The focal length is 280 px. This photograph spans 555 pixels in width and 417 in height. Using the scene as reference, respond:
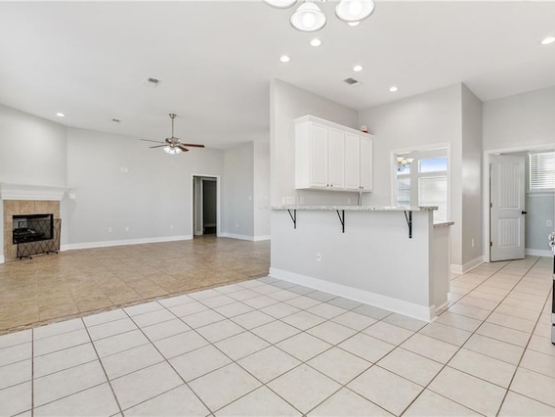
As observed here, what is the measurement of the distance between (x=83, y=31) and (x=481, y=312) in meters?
5.09

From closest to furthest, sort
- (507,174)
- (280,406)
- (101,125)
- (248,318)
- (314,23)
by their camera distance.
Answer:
(280,406) < (314,23) < (248,318) < (507,174) < (101,125)

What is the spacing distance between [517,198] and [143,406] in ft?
22.0

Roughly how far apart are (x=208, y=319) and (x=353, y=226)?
1828 millimetres

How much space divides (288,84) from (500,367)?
4.14 metres

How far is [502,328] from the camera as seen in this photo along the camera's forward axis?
2384 millimetres

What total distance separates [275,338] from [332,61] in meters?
3.34

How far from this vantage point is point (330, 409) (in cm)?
148

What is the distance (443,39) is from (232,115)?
410cm

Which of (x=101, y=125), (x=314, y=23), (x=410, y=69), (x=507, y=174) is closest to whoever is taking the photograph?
(x=314, y=23)

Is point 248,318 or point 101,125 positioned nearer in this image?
point 248,318

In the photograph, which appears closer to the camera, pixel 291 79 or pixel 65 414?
pixel 65 414

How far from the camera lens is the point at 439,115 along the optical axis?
14.6ft

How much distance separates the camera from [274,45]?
3274 millimetres

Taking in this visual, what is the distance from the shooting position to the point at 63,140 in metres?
6.89

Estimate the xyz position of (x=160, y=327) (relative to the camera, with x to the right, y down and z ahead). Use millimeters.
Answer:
(-1048, 1075, 2583)

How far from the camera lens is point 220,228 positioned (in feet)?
32.1

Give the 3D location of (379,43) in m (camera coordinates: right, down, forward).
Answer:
(1.19, -1.90, 3.17)

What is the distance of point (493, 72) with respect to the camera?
3.87 meters

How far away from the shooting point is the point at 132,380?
1.81 metres

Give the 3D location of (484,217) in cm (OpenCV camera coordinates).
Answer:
(384, 17, 498)

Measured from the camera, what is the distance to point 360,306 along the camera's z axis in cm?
297
